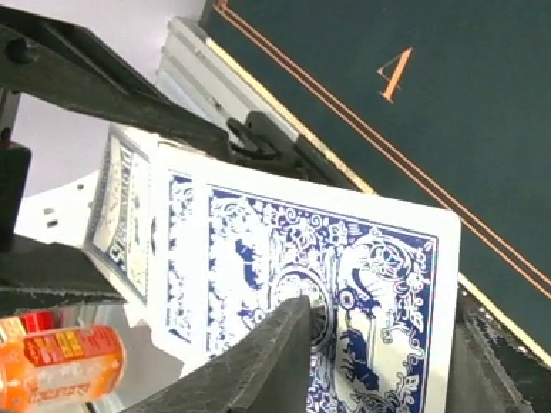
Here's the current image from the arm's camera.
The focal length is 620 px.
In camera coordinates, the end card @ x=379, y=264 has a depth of 134 millimetres.
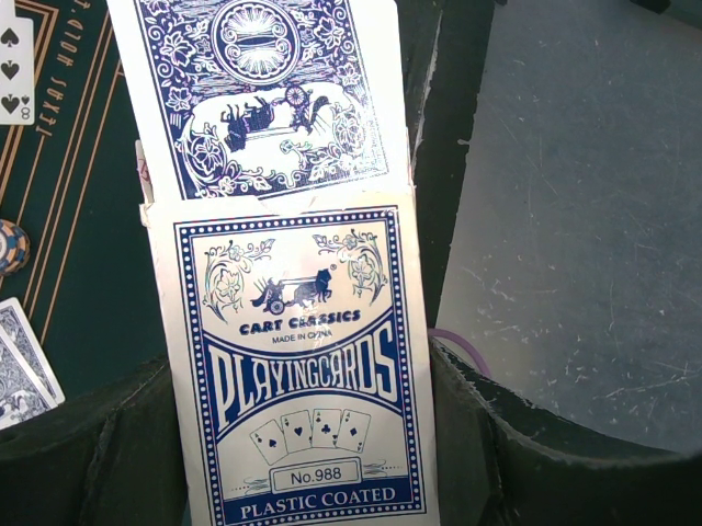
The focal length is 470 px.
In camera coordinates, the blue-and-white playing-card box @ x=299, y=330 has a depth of 113 millimetres.
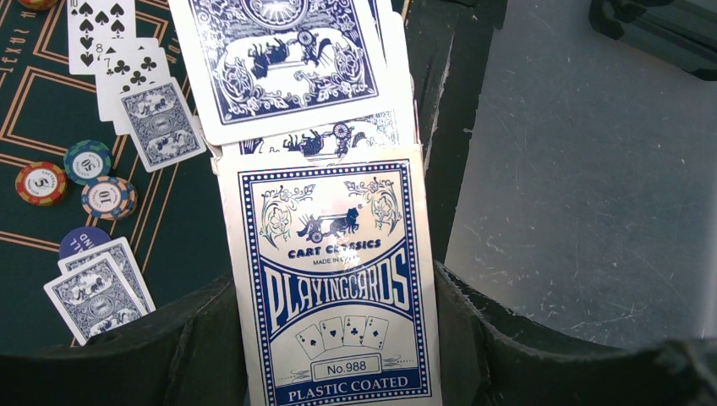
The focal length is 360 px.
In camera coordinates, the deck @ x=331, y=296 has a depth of 114 millimetres.
